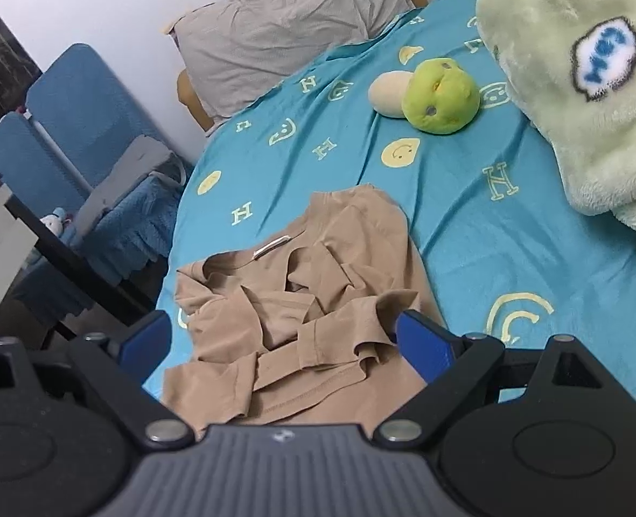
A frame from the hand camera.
which of pixel (294, 386) and pixel (84, 104) does the camera see from farther away
A) pixel (294, 386)
B) pixel (84, 104)
Answer: B) pixel (84, 104)
Depth of pixel (30, 160) minus depth of pixel (335, 483)?
A) 53.4 centimeters
B) 184.3 centimeters
C) 121.9 centimeters
D) 80.7 centimeters
Answer: C) 121.9 centimeters
depth of pixel (477, 152)
A) 49.6 centimeters
B) 30.7 centimeters
C) 129.5 centimeters
D) 80.1 centimeters
Answer: A) 49.6 centimeters
In the actual world, pixel (335, 483) is how far from pixel (30, 160)?
A) 32.5 centimeters
B) 56.7 centimeters
C) 172.1 centimeters
D) 98.7 centimeters
Answer: C) 172.1 centimeters
How far from pixel (84, 104) is pixel (294, 386)?
A) 134.6 centimeters
B) 84.1 centimeters
C) 344.6 centimeters
D) 215.4 centimeters
Answer: A) 134.6 centimeters
What's the range from the camera to pixel (305, 134)?
A) 49.5 centimeters
B) 32.8 centimeters
C) 21.7 centimeters
D) 74.8 centimeters
Answer: D) 74.8 centimeters
How far away from the viewer does pixel (410, 330) sit?
A) 13.3 centimeters
B) 8.5 centimeters
C) 32.5 centimeters
D) 20.7 centimeters
Answer: A) 13.3 centimeters
